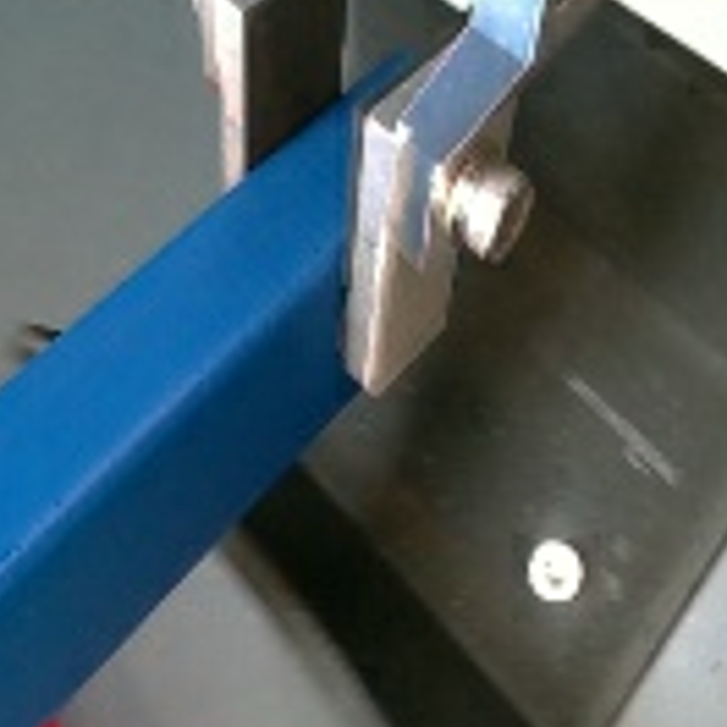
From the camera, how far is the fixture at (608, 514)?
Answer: I'd estimate 0.187 m.
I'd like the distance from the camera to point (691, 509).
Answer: Its depth is about 0.181 m.
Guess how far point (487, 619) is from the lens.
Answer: I'd say 0.196 m.
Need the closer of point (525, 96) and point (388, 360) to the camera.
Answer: Point (388, 360) is closer.
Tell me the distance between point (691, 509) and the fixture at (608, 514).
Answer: Around 0.016 m, point to point.
